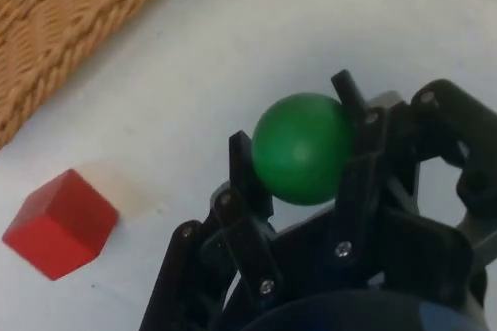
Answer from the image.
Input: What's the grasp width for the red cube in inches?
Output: Best guess: 2.6 inches.
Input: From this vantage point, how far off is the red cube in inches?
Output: It's roughly 15.7 inches from the lens.
